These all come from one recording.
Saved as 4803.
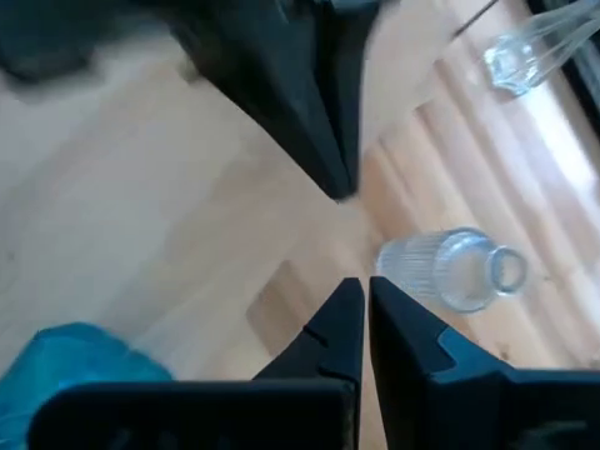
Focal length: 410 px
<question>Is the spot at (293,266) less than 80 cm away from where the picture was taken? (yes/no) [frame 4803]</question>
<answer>yes</answer>
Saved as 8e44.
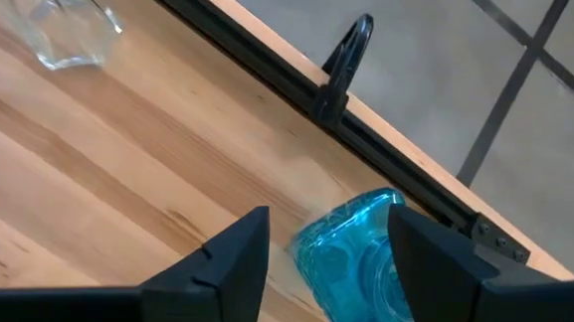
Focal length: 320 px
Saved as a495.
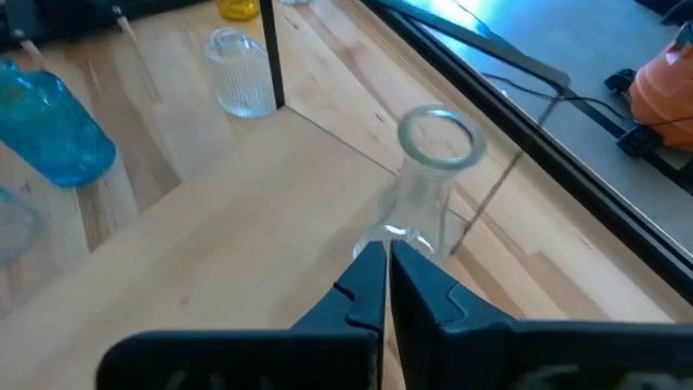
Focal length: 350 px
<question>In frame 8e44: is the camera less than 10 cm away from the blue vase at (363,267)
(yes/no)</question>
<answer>no</answer>
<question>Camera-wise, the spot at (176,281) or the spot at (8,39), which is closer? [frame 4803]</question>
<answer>the spot at (8,39)</answer>
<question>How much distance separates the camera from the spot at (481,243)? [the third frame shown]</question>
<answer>31.1 cm</answer>
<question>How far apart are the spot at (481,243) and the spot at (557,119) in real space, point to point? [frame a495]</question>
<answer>158.9 cm</answer>
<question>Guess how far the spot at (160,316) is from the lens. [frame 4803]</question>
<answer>26.1 cm</answer>
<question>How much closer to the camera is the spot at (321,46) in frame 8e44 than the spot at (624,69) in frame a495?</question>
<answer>45.1 cm</answer>
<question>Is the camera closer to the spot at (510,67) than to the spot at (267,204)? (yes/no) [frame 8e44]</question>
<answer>no</answer>
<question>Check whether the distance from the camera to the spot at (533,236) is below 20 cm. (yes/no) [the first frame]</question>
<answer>no</answer>
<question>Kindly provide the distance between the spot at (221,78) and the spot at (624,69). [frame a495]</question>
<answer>203.2 cm</answer>
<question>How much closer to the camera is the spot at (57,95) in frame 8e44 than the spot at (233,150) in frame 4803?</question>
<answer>4.7 cm</answer>
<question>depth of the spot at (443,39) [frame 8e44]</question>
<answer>138.3 cm</answer>
